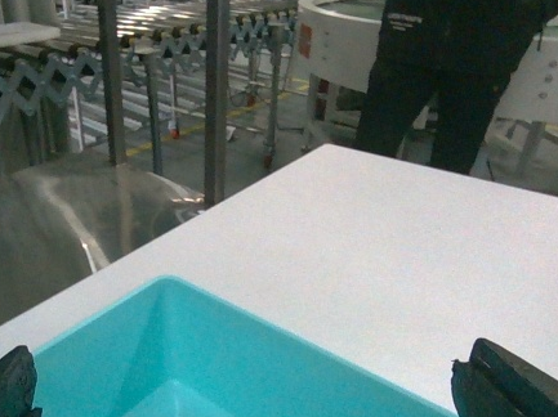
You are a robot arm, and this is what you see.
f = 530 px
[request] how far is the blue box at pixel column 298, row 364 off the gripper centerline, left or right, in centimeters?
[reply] 5.2 cm right or so.
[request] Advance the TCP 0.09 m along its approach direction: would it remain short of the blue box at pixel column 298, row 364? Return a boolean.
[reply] True
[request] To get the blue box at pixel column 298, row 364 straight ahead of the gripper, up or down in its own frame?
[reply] The gripper should go down.
